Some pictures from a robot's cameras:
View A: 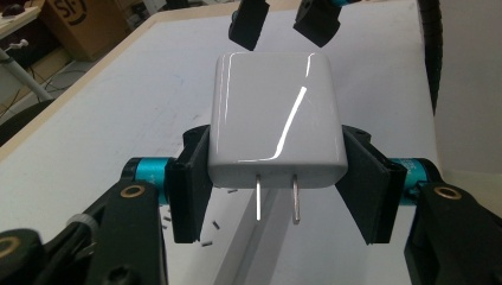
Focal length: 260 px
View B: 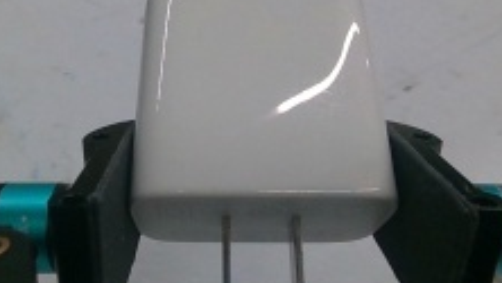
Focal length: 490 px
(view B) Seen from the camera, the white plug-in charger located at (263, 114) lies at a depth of 95 mm.
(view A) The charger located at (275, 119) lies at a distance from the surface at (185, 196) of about 41 mm.
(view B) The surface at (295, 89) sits 98 mm from the camera.
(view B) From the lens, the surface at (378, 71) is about 270 mm away.
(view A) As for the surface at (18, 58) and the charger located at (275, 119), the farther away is the surface at (18, 58).
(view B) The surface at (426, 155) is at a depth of 91 mm.
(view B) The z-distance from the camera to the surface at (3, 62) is 247 mm.
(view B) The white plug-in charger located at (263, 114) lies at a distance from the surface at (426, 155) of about 30 mm.
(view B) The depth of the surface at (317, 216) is 92 mm.
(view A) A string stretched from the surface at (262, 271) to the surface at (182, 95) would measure 251 mm.
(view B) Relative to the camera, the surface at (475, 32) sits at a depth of 300 mm.
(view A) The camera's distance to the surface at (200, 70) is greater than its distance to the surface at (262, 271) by 202 mm.
